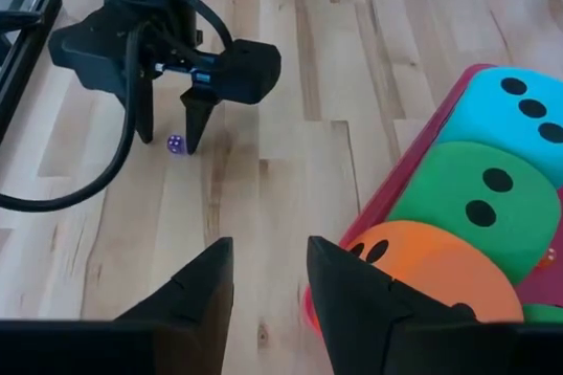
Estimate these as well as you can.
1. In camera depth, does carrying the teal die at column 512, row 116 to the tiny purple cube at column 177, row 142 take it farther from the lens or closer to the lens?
farther
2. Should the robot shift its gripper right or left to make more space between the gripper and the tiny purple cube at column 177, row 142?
right
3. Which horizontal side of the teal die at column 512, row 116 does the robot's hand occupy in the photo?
left
